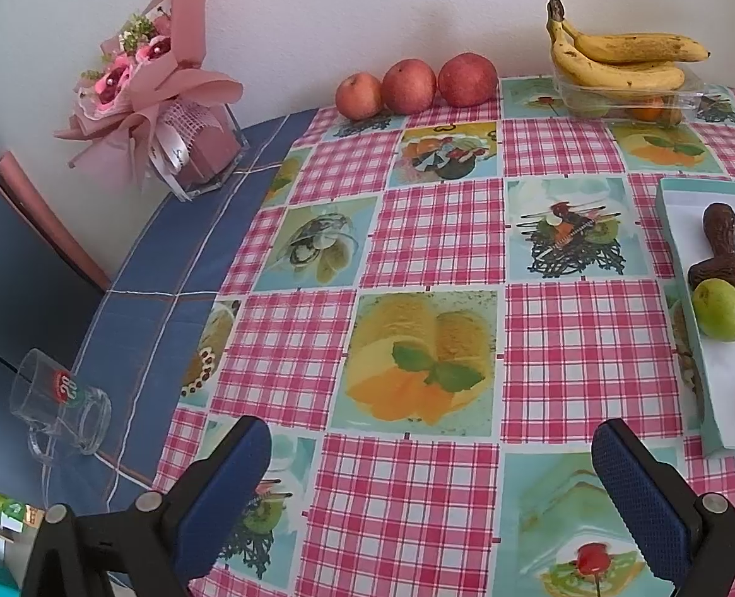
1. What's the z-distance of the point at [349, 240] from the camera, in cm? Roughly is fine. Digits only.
38
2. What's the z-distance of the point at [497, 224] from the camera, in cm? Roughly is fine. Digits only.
32
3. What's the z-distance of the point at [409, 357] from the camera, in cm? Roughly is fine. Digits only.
28
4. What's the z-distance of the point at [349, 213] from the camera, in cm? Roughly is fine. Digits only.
40
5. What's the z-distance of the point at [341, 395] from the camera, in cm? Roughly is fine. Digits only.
28
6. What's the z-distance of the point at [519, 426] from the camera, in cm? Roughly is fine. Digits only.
22
